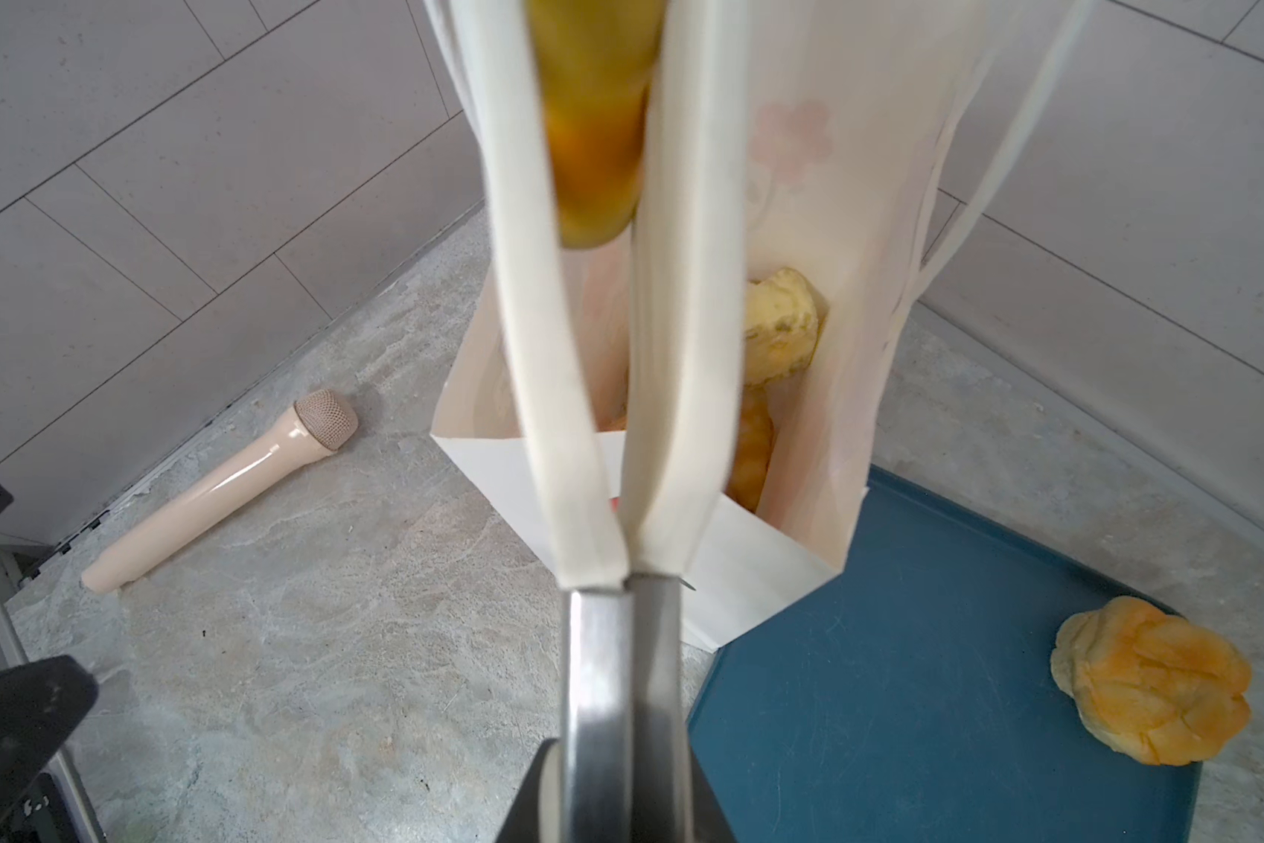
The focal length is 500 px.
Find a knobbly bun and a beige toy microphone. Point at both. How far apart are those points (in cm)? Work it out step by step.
Knobbly bun: at (1151, 680), depth ~ 28.4 cm
Beige toy microphone: at (223, 488), depth ~ 41.2 cm
Gap across the image ~ 63.0 cm
Depth gap = 41.2 - 28.4 = 12.8 cm
Total distance = sqrt(gap across the image**2 + depth gap**2) = sqrt(63.0**2 + 12.8**2) = 64.3 cm
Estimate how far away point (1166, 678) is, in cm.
28.4
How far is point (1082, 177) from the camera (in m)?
0.317
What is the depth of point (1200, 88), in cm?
26.1
